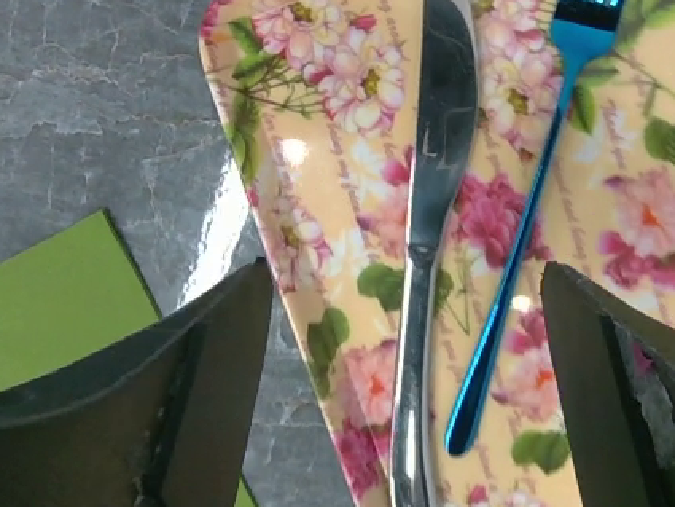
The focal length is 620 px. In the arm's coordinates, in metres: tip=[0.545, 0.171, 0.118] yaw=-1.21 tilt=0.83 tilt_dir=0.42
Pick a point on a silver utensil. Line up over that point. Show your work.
Silver utensil: at (446, 106)
Where the gripper would land: (423, 238)
Gap right in the image ≈ 0.009 m
Gap up in the image ≈ 0.049 m
Image right, in the arm's axes = (cos(yaw), sin(yaw)) = (cos(-1.21), sin(-1.21)) = (0.353, -0.936)
Image up, in the arm's axes = (-sin(yaw), cos(yaw)) = (0.936, 0.353)
Move = gap right × image right + gap up × image up = 0.009 × (0.353, -0.936) + 0.049 × (0.936, 0.353) = (0.049, 0.009) m
Goal = tip + move = (0.545, 0.171) + (0.049, 0.009) = (0.594, 0.180) m
Length of the move = √(0.049² + 0.009²) = 0.050 m
Lined up before the move (within 0.02 m)? 0.050 ≥ 0.02, so no
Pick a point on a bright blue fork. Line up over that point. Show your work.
Bright blue fork: at (585, 21)
Where the gripper would land: (423, 238)
Gap right in the image ≈ 0.059 m
Gap up in the image ≈ 0.079 m
Image right, in the arm's axes = (cos(yaw), sin(yaw)) = (cos(-1.21), sin(-1.21)) = (0.353, -0.936)
Image up, in the arm's axes = (-sin(yaw), cos(yaw)) = (0.936, 0.353)
Move = gap right × image right + gap up × image up = 0.059 × (0.353, -0.936) + 0.079 × (0.936, 0.353) = (0.095, -0.027) m
Goal = tip + move = (0.545, 0.171) + (0.095, -0.027) = (0.640, 0.144) m
Length of the move = √(0.095² + (-0.027)²) = 0.099 m
Lined up before the move (within 0.02 m)? 0.099 ≥ 0.02, so no
